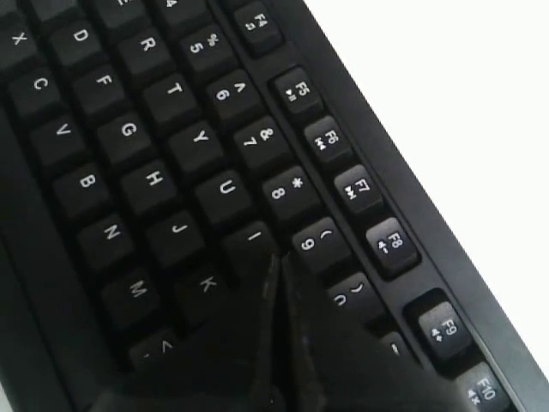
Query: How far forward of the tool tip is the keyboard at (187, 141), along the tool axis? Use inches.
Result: 1.4 in
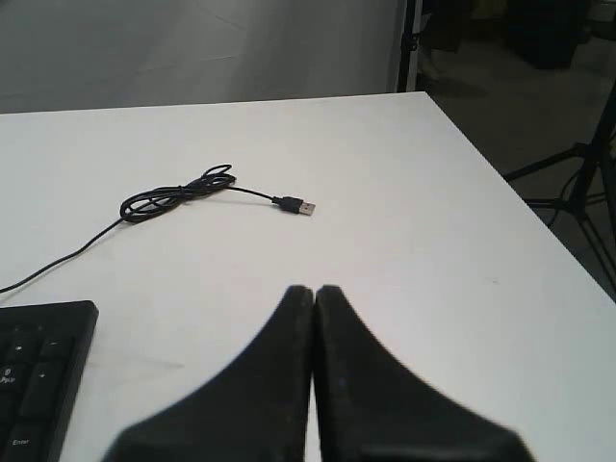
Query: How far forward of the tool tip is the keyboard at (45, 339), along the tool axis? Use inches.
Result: 6.2 in
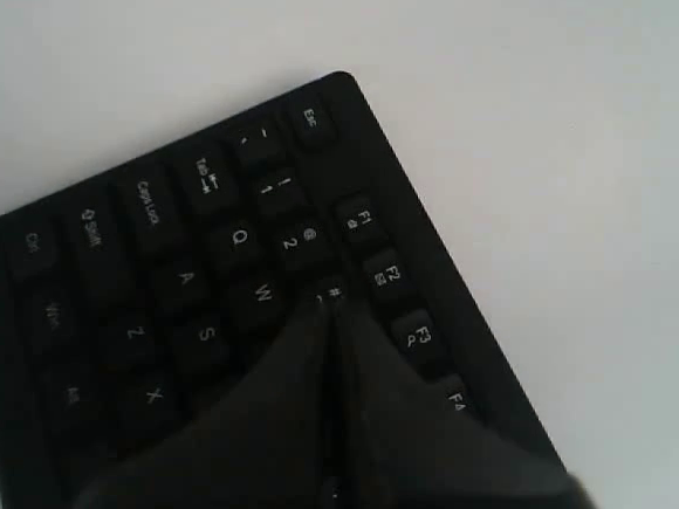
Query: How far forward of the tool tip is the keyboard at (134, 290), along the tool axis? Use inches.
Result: 2.1 in
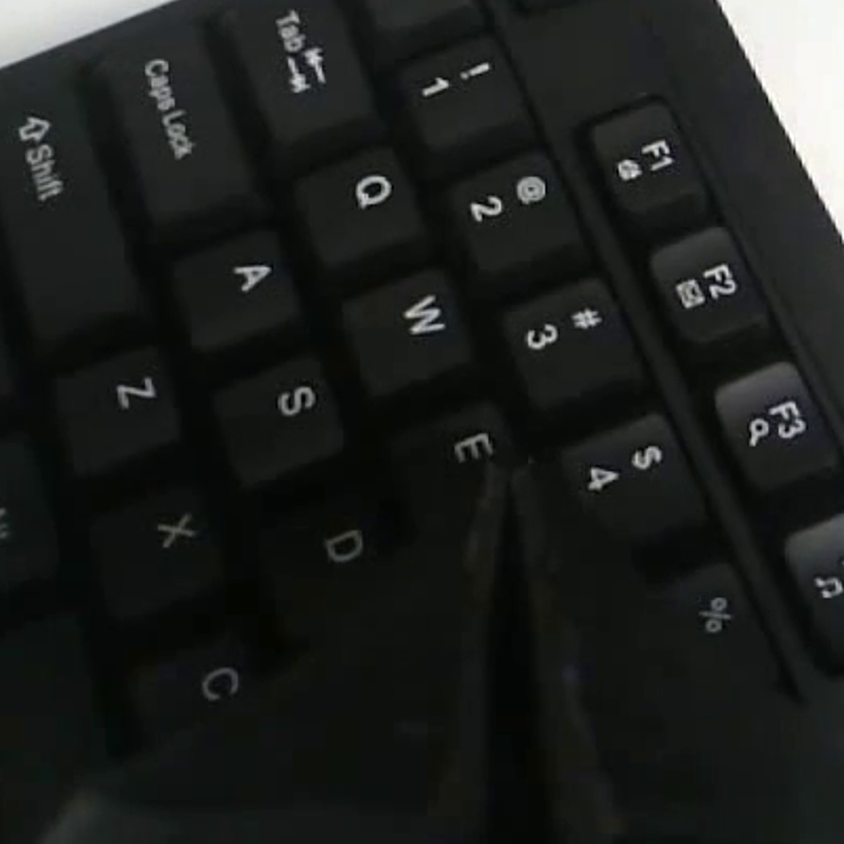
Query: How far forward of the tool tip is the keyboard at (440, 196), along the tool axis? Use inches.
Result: 1.4 in
